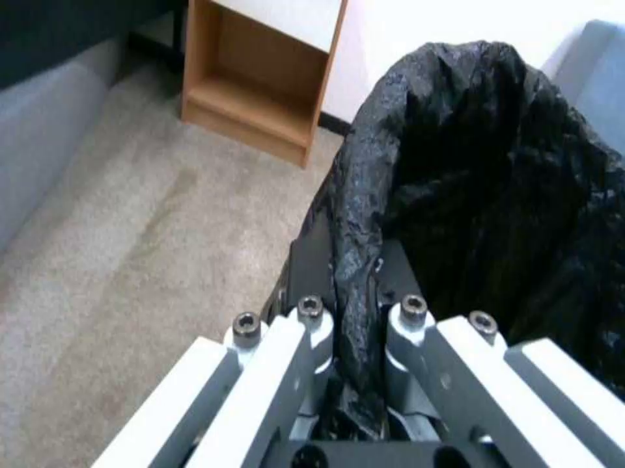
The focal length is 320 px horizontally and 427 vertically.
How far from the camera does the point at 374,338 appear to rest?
0.297ft

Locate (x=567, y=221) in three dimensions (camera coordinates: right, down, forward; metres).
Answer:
(0.156, -0.006, 0.194)

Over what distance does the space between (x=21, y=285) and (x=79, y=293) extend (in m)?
0.08

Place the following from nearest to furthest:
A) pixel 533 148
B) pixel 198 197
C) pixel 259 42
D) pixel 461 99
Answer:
pixel 461 99, pixel 533 148, pixel 198 197, pixel 259 42

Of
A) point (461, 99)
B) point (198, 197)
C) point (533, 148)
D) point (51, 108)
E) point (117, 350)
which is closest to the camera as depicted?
point (461, 99)

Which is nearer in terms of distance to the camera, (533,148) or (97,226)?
(533,148)

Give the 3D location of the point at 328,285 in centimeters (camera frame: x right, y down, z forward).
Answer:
(0.5, 1.2, 9.8)

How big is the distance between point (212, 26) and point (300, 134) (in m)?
0.38

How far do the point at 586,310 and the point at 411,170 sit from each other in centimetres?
13.7

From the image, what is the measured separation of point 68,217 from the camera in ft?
1.96

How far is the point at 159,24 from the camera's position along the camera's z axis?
1141mm

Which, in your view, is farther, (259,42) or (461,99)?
(259,42)

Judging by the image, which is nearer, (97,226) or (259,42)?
(97,226)

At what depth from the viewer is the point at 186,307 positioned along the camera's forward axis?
21.93 inches

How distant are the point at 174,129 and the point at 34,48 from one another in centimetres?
42.6

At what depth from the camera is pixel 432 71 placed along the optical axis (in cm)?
14.4

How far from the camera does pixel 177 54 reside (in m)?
1.19

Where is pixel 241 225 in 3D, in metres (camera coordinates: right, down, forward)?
(-0.164, -0.016, 0.748)

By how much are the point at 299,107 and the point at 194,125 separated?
0.37m

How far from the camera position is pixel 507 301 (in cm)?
21.8

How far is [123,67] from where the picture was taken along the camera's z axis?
1.05 meters

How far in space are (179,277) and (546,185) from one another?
56.5 centimetres

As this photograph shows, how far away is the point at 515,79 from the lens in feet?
0.53
